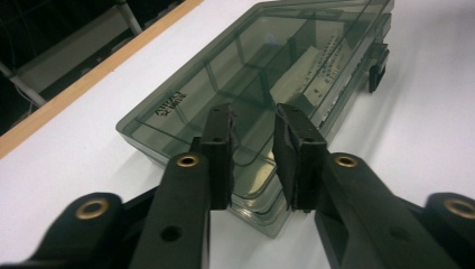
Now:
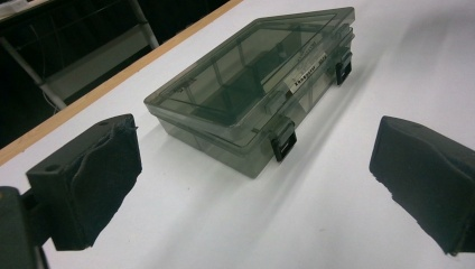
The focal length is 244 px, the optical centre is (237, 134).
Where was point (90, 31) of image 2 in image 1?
[62, 14]
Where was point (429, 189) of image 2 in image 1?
on the gripper
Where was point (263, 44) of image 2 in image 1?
[266, 35]
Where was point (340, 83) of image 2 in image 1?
[373, 90]
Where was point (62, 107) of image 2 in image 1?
[38, 101]
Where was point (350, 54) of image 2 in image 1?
[387, 52]
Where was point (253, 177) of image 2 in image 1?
[273, 236]
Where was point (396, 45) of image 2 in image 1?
[435, 34]
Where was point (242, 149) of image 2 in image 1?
[262, 216]
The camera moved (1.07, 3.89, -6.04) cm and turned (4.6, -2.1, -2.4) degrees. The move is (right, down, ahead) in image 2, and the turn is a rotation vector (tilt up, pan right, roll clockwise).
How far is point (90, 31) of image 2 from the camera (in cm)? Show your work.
Same point in image 1: (62, 14)
Lens distortion: small
Without the rotation = (62, 14) rotated by (-4.6, 2.1, 2.4) degrees = (85, 33)
Disparity in x = 85 - 90 = -5 px, too small to triangulate
Depth ≈ 159.3 cm
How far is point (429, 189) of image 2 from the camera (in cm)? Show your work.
Same point in image 1: it moves with the camera, so can't triangulate
Depth ≈ 6.7 cm
